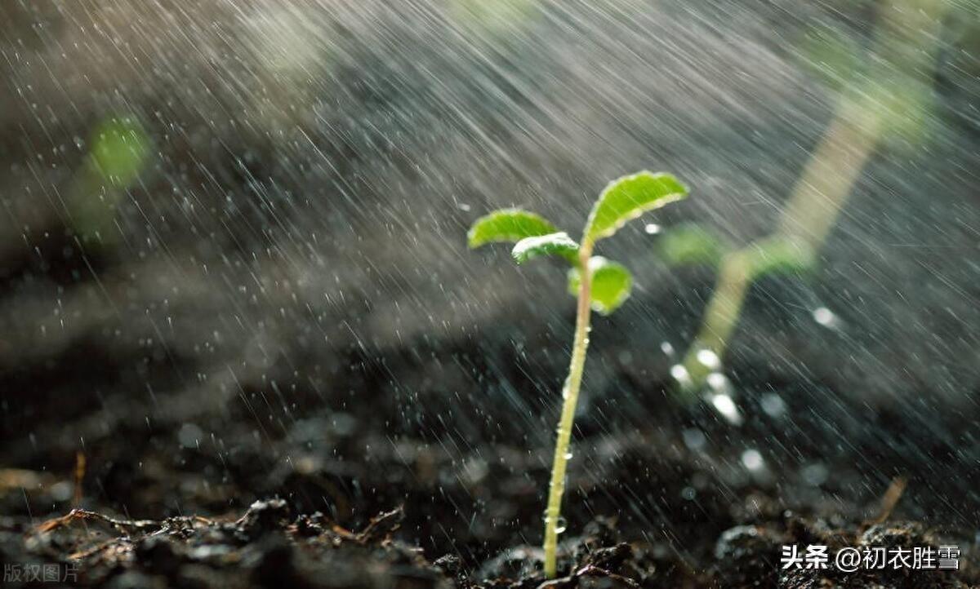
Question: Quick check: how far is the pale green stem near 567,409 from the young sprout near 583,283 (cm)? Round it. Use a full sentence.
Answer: The vector from the pale green stem near 567,409 to the young sprout near 583,283 has a length of 2 centimetres.

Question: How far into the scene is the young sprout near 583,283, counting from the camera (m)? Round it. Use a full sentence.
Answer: The estimated depth of the young sprout near 583,283 from the camera is 0.19 metres.

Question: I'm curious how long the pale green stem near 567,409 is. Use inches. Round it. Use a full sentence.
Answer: In real life, the pale green stem near 567,409 is about 2 inches long.

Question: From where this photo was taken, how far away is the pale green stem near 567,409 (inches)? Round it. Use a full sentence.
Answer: From the lens, the pale green stem near 567,409 is about 7 inches away.

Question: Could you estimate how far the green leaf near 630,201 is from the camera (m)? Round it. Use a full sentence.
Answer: From where the picture was taken, the green leaf near 630,201 is about 0.18 metres away.

